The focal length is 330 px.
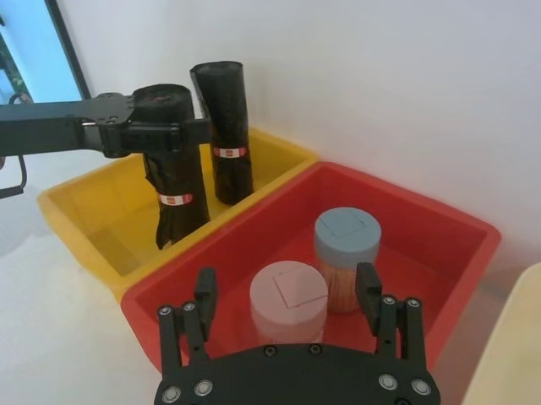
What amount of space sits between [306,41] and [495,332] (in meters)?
0.293

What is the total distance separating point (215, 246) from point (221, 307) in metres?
0.064

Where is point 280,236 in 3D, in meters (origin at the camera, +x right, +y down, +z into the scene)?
(0.008, 0.035, 0.340)

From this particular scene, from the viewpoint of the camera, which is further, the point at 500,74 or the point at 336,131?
the point at 336,131

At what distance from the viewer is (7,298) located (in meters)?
0.317

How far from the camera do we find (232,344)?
27.2 centimetres

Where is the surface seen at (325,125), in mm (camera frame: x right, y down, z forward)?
(58, -85, 363)

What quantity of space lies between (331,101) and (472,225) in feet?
0.581

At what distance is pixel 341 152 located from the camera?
1.192 ft

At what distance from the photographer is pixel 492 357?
18.2cm

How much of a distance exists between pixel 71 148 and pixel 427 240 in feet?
1.006

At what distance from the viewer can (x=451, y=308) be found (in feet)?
0.693

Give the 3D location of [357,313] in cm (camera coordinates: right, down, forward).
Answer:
(7.3, 9.6, 28.5)

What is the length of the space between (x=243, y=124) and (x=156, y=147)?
0.448ft

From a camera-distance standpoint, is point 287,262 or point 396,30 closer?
point 287,262

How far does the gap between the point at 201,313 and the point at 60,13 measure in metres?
0.788

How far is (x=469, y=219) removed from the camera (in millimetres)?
281

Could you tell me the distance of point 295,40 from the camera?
0.338 metres

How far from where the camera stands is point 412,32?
26.5cm

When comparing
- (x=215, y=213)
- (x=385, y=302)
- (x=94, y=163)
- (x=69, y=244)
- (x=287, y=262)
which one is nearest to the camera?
(x=385, y=302)

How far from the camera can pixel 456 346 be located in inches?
10.24

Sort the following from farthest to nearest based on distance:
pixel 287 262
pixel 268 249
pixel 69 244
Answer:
pixel 268 249
pixel 69 244
pixel 287 262

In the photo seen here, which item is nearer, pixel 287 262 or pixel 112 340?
pixel 287 262
